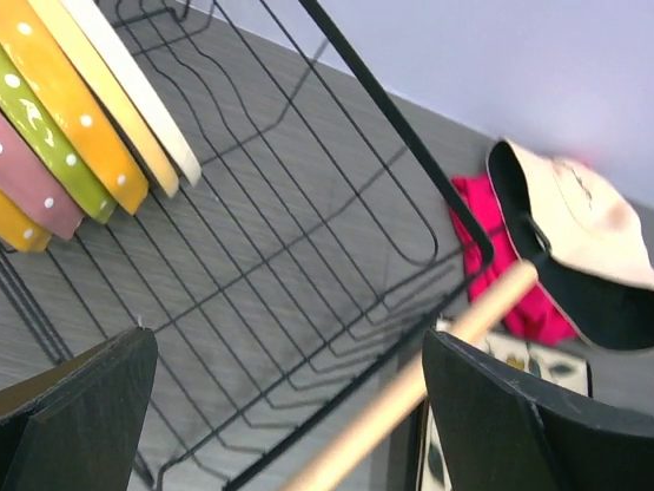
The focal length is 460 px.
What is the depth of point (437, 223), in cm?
56.0
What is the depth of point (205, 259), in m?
0.45
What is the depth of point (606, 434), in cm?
6.6
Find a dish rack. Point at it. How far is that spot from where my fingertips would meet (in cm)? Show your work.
Where the fingertips would meet: pixel (288, 342), depth ≈ 14.9 cm
Dish rack: pixel (278, 282), depth ≈ 46.3 cm
Forward = object depth - fingertip depth = 46.3 - 14.9 = 31.4 cm
Right of the fingertips ≈ -1.7 cm
Down from the fingertips ≈ -2.1 cm
Total distance = √(forward² + right² + down²) = √(31.4² + (-1.7)² + (-2.1)²) = 31.5 cm
